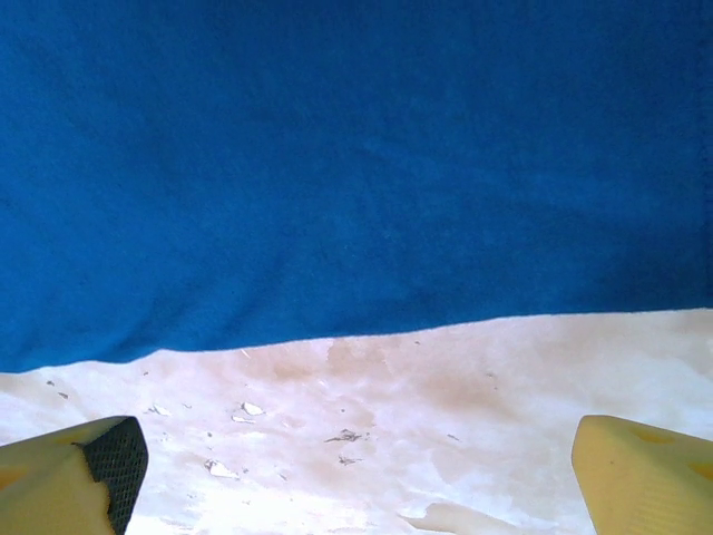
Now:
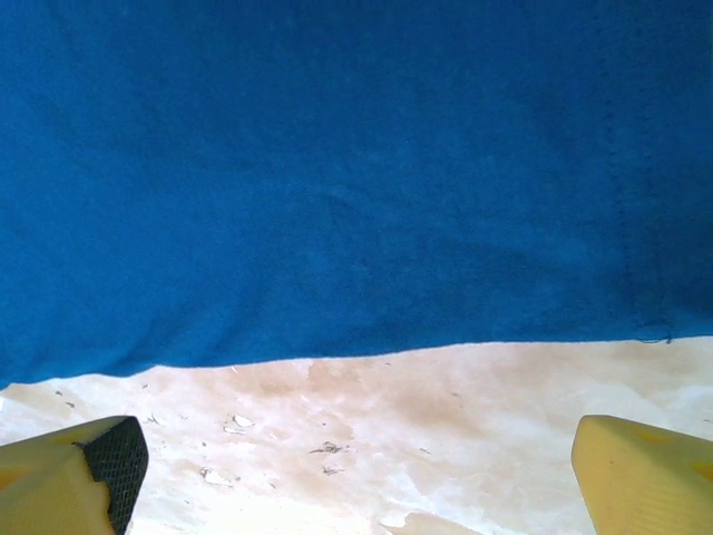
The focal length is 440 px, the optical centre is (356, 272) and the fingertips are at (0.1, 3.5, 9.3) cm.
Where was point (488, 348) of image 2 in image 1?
[533, 321]
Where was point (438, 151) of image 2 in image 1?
[492, 92]
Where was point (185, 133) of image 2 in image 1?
[197, 81]
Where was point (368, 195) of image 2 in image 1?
[407, 148]
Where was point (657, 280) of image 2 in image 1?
out of view
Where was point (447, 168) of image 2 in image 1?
[501, 114]
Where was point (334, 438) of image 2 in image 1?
[353, 425]
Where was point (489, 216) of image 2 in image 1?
[548, 169]
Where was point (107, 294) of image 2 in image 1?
[104, 271]
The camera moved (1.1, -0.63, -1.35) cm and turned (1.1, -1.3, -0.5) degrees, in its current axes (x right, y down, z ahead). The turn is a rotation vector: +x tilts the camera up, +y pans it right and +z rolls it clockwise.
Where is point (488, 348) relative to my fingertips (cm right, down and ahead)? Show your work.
Same point in image 1: (533, 321)
Lens distortion: small
Corrected for the turn = (533, 321) rotated by (-1.1, 1.3, 0.5) degrees = (545, 332)
Shift in x = 545 - 488 = 57 px
Pixels from centre = 545 - 356 = 189 px
Depth = (focal length · move right - pixels from centre · move ahead) / shift = (440 · 1.1 - 189 · (-1.35)) / 57 = (484 - (-255.15)) / 57 = 739.15 / 57 = 13.0 cm
Right of the camera = (x - centre x) · depth / focal length = (488 - 356) · 13.0 / 440 = 3.9 cm
Down from the camera = (y - centre y) · depth / focal length = (348 - 272) · 13.0 / 440 = 2.2 cm
Offset = (right, down, depth) - fingertips = (3.9, 2.2, 13.0) - (0.1, 3.5, 9.3) = (3.8, -1.3, 3.7) cm
Would the fingertips close on that exact spot? no
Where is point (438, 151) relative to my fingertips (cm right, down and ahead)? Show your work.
Same point in image 1: (492, 92)
Lens distortion: small
Corrected for the turn = (492, 92) rotated by (-1.1, 1.3, 0.5) degrees = (503, 102)
Shift in x = 503 - 438 = 65 px
Pixels from centre = 503 - 356 = 147 px
Depth = (focal length · move right - pixels from centre · move ahead) / shift = (440 · 1.1 - 147 · (-1.35)) / 65 = (484 - (-198.45)) / 65 = 682.45 / 65 = 10.5 cm
Right of the camera = (x - centre x) · depth / focal length = (438 - 356) · 10.5 / 440 = 2.0 cm
Down from the camera = (y - centre y) · depth / focal length = (151 - 272) · 10.5 / 440 = -2.9 cm
Offset = (right, down, depth) - fingertips = (2.0, -2.9, 10.5) - (0.1, 3.5, 9.3) = (1.9, -6.4, 1.2) cm
Would the fingertips close on that exact spot? no
